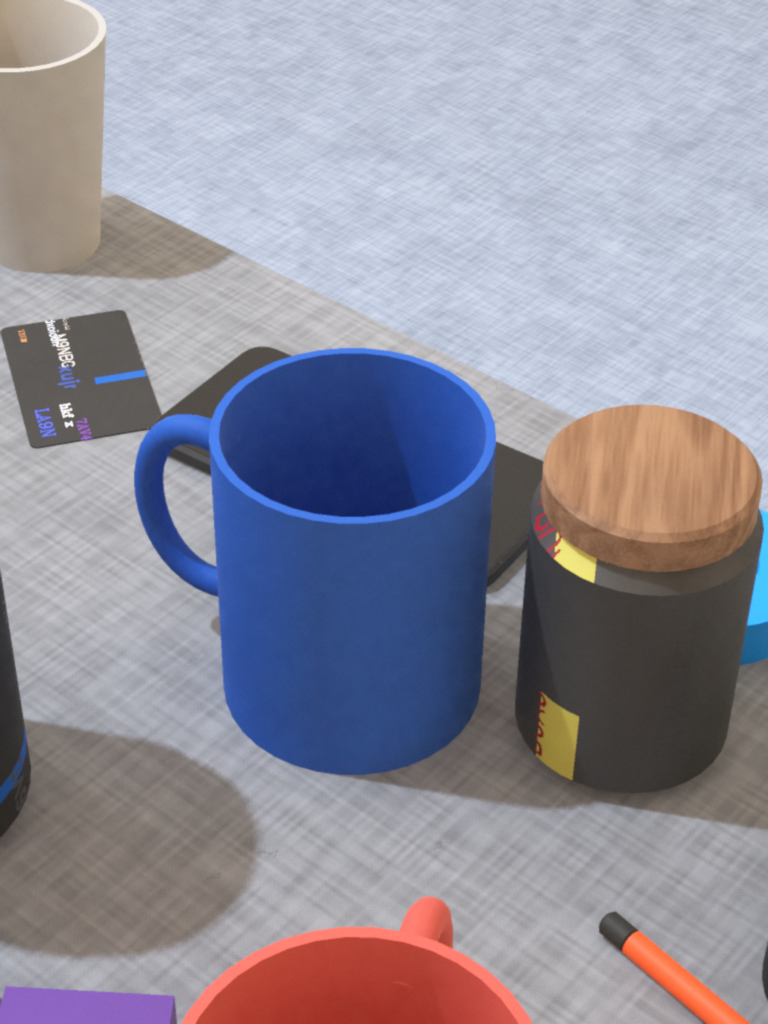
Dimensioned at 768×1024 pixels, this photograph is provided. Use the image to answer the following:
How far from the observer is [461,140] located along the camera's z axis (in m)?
2.350

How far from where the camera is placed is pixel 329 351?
0.630 m

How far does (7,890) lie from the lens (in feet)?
1.952

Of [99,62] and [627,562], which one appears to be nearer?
[627,562]

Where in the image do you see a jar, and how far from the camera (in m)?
(637, 596), 0.566 m

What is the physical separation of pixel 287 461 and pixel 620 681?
0.455 ft

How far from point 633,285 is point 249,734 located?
5.036 feet

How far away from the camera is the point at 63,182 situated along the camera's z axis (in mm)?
830

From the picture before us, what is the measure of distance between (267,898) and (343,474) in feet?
0.490

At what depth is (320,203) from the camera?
7.330 ft

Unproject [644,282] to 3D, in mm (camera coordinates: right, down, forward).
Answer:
(285, -251, 2115)

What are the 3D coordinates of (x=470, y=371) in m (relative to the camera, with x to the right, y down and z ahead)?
(0.036, -0.059, 0.806)

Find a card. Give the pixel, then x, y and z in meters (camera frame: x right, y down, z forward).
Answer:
[79,379], at (-0.126, -0.055, 0.797)

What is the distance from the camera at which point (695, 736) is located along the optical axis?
2.005 feet

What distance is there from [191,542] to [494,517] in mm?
113

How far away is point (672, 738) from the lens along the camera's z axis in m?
0.607

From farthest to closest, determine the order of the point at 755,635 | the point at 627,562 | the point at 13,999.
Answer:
the point at 755,635
the point at 627,562
the point at 13,999

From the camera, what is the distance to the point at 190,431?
622 mm

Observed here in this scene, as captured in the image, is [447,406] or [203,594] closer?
[447,406]
